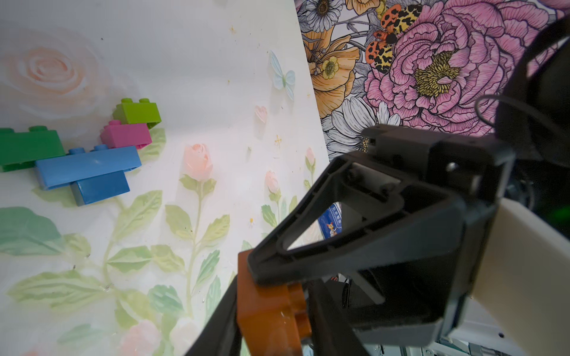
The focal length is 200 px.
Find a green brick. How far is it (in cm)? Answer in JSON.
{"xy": [133, 113], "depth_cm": 19.7}
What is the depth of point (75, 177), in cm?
15.8
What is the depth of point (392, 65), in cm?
56.1
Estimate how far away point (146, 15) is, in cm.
25.1
